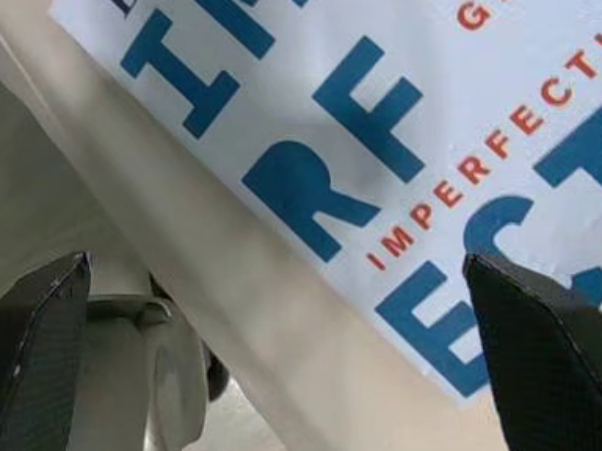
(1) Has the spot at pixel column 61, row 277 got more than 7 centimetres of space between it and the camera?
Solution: yes
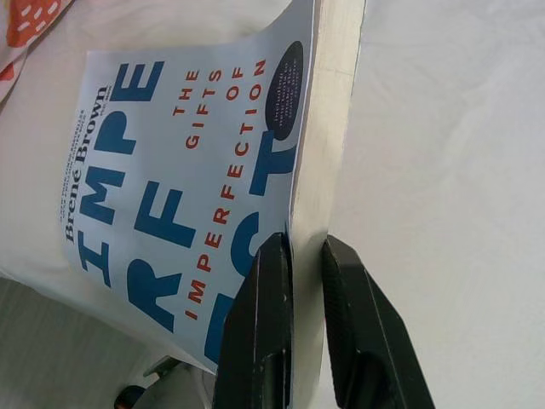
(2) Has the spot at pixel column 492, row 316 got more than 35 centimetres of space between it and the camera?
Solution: no
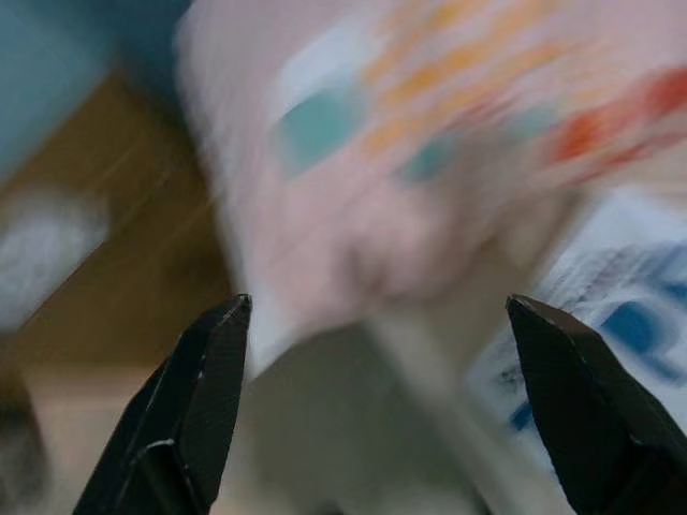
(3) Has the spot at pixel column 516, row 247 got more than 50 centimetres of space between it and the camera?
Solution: no
